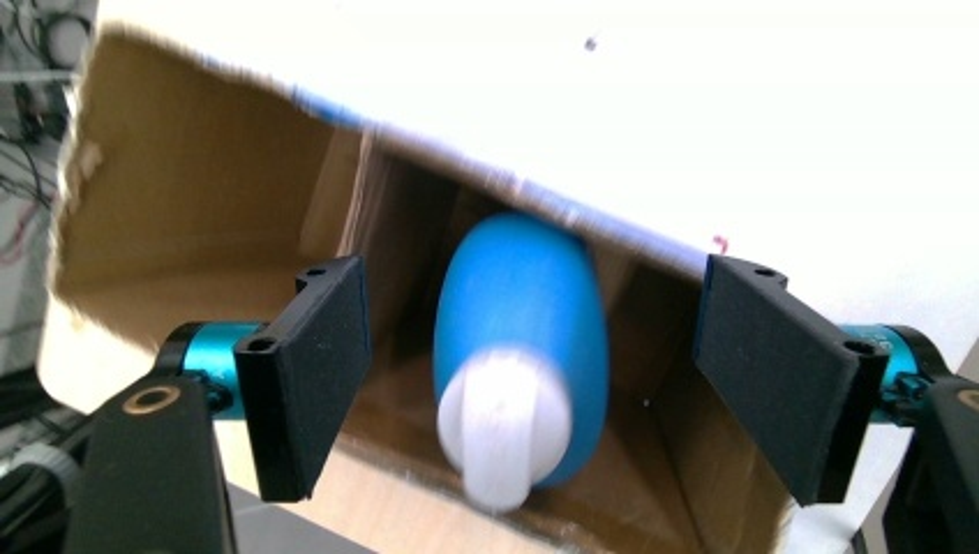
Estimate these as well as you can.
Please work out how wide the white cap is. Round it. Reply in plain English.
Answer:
It measures about 0.03 m.
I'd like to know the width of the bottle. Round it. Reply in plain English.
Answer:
Something like 0.05 m.
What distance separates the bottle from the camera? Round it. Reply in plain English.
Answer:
The depth is 0.13 m.
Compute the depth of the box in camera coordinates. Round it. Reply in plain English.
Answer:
I'd estimate 0.24 m.
